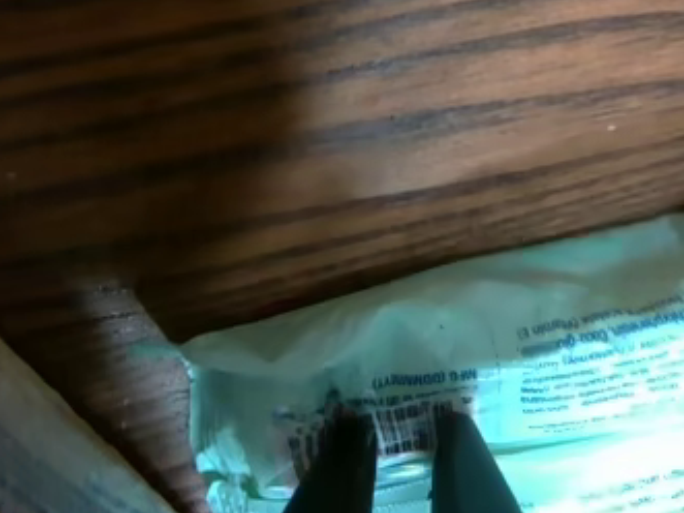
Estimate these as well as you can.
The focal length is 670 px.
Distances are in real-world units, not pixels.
[request] distance the spot at pixel 623,110 and the spot at pixel 441,123
[reply] Approximately 0.027 meters.
[request] Is the spot at pixel 426,449 less than 0.07 meters from the camera?
[reply] No.
[request] How far is the spot at pixel 666,11 from me, looking through this camera?
[reply] Approximately 0.083 meters.
[request] Give me the depth of the spot at pixel 623,110.
[reply] Approximately 0.090 meters.
